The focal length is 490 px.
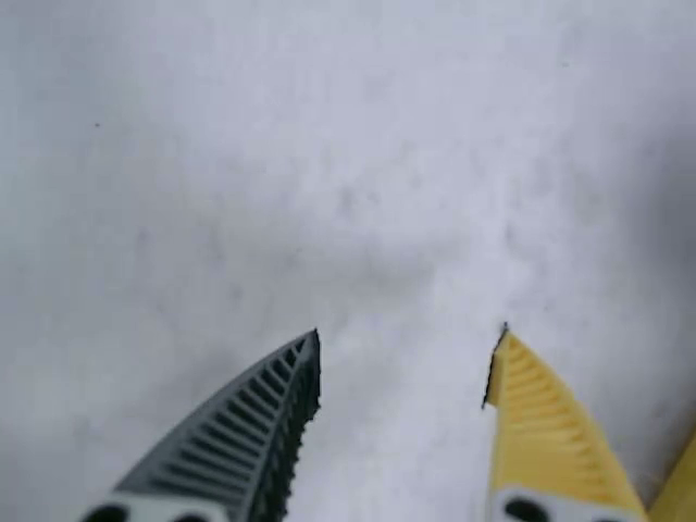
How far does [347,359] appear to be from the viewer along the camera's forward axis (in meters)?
0.146

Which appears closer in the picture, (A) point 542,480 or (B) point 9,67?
(A) point 542,480

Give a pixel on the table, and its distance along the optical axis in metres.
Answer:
(327, 163), 0.149 metres

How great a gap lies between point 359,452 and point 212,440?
0.228 ft

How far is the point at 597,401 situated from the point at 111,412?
143mm

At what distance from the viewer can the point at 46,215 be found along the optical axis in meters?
0.146

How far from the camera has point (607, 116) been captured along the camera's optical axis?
0.151 m

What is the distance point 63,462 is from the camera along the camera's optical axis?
0.468 feet

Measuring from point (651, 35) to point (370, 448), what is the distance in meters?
0.154

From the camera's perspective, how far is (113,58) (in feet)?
0.490

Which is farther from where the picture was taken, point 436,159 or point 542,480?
point 436,159

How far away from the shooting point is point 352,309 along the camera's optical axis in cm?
14.7

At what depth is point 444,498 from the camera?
0.144 m

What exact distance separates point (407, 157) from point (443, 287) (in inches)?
1.61

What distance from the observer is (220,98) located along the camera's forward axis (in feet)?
0.489

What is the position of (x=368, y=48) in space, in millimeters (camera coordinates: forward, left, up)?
(151, -6, 66)

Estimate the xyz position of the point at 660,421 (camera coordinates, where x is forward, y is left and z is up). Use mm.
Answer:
(147, -93, -47)
